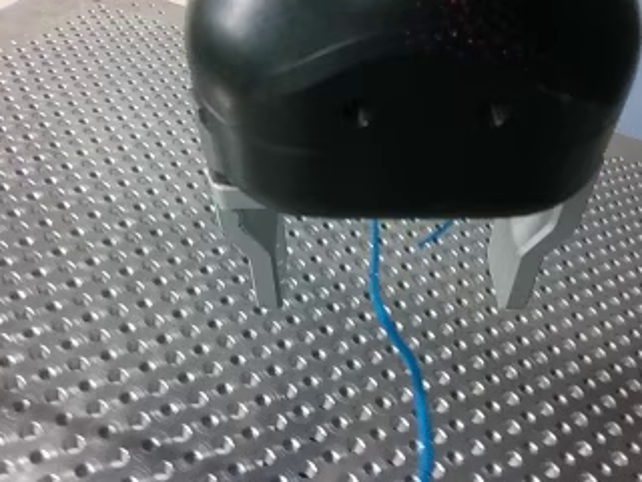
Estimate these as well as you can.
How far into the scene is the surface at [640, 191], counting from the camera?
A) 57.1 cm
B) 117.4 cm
A

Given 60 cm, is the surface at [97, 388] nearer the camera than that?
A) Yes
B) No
A

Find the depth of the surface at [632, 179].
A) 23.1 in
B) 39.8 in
A

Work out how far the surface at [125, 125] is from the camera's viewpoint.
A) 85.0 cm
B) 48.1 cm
B

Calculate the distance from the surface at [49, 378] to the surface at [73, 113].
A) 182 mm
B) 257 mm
B

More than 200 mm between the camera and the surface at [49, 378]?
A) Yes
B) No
A

